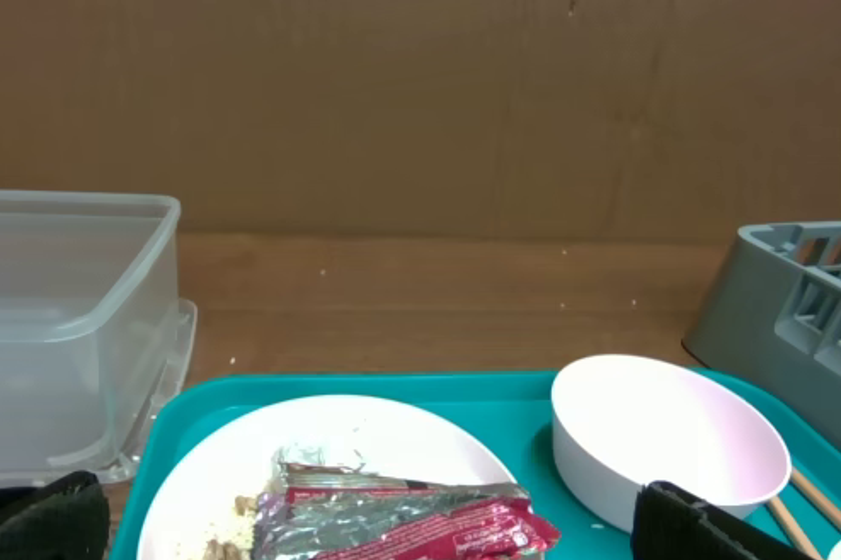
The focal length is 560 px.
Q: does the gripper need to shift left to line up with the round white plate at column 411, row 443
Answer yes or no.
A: No.
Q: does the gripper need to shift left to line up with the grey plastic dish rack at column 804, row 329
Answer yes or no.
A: No.
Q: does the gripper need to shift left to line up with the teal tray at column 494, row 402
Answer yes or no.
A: No.
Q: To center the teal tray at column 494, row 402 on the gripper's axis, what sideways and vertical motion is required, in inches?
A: The in-plane displacement from the gripper axis to the teal tray at column 494, row 402 amounts to 3.2 inches right and 5.9 inches down.
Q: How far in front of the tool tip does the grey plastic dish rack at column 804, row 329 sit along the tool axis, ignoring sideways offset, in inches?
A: Estimated 9.8 inches.
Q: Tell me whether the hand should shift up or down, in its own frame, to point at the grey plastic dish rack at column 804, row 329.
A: It's down in the gripper's frame.
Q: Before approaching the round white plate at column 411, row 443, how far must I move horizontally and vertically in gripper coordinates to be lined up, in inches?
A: Move the gripper 0.9 inches right and 5.6 inches down.
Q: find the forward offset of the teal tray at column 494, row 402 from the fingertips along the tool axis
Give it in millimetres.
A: Looks like 239 millimetres.
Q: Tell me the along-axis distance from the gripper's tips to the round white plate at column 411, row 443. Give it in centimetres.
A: Roughly 18.6 centimetres ahead of the tips.
